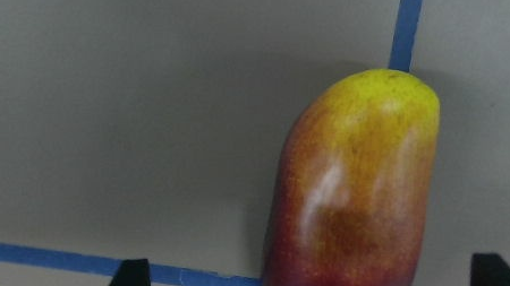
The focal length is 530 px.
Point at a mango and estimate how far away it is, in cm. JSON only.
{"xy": [342, 248], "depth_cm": 19.4}
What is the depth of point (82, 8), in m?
0.240
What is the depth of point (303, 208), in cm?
19.9
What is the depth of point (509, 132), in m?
0.244
